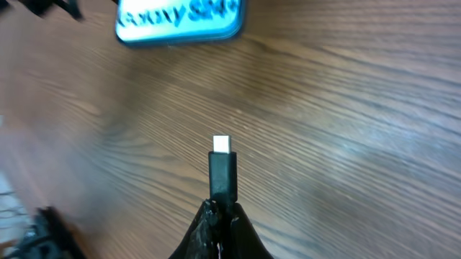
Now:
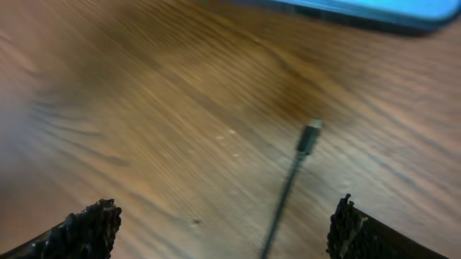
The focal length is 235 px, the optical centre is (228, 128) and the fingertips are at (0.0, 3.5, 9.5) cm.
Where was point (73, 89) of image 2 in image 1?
[126, 117]
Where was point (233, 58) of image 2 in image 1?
[225, 55]
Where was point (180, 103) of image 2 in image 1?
[198, 102]
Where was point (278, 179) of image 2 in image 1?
[283, 137]
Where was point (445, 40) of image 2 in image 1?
out of view
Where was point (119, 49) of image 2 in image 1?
[147, 77]
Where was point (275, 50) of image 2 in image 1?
[255, 38]
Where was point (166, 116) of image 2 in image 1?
[191, 114]
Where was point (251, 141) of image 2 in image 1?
[254, 113]
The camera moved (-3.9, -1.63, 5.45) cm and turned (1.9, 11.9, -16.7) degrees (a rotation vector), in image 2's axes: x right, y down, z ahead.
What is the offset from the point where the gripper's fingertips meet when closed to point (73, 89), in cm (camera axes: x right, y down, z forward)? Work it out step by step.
In image 1: (126, 117)
Lens distortion: small
Without the rotation = (126, 117) rotated by (-1.9, -11.9, 16.7) degrees = (70, 84)
Parallax in y = 84 - 89 = -5 px, too small to triangulate
Depth ~ 26.0 cm
Right of the camera ~ -17.4 cm
Down from the camera ~ -4.4 cm
From the fingertips = (right, down, depth) - fingertips = (-17.4, -4.4, 26.0) - (0.0, 3.5, 9.5) = (-17.4, -7.9, 16.5) cm
Between the fingers? no
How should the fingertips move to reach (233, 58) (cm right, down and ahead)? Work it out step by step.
In image 1: (225, 55)
Lens distortion: small
Without the rotation = (225, 55) rotated by (-1.9, -11.9, 16.7) degrees = (197, 57)
Parallax in x = 197 - 233 = -36 px
Pixels from centre = 197 - 228 = -31 px
Depth = (focal length * move right - pixels from centre * move ahead) / parallax = (235 * (-3.9) - (-31) * 5.45) / (-36) = (-916.5 - (-168.95)) / (-36) = -747.55 / (-36) = 20.8 cm
Right of the camera = (x - centre x) * depth / focal length = (233 - 228) * 20.8 / 235 = 0.4 cm
Down from the camera = (y - centre y) * depth / focal length = (58 - 128) * 20.8 / 235 = -6.2 cm
From the fingertips = (right, down, depth) - fingertips = (0.4, -6.2, 20.8) - (0.0, 3.5, 9.5) = (0.4, -9.7, 11.3) cm
Between the fingers? no
